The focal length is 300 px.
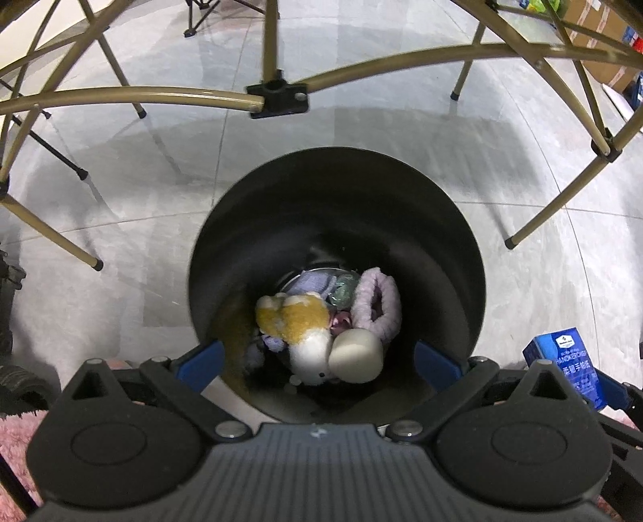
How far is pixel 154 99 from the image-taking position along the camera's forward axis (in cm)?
17.1

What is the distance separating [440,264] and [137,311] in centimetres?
48.2

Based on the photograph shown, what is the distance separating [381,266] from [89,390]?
0.352 metres

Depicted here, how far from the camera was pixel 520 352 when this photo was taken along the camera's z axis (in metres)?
0.439

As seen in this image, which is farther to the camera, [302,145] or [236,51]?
[236,51]

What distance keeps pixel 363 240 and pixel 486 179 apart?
38.6 centimetres

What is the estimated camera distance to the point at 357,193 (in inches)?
10.99

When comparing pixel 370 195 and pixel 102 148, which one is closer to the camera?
pixel 370 195

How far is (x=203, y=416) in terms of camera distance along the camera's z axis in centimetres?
6.4

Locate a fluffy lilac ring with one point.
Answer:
(380, 303)

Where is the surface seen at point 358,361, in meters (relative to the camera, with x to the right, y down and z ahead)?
(0.041, 0.101, 0.315)

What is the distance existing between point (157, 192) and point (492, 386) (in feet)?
2.052

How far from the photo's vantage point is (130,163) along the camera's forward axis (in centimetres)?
56.0

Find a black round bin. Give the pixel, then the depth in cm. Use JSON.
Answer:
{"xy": [462, 249], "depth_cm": 22.1}

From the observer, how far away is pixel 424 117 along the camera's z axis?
0.601 metres

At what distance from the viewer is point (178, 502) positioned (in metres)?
0.035

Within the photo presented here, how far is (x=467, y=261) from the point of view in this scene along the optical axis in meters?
0.217

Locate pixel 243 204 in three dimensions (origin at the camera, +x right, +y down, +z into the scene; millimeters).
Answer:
(-64, -54, 239)

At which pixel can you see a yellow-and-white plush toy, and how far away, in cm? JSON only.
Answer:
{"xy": [299, 321], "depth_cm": 33.1}

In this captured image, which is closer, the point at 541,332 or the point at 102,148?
the point at 541,332

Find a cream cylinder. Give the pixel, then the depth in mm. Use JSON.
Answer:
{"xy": [356, 355], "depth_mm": 315}
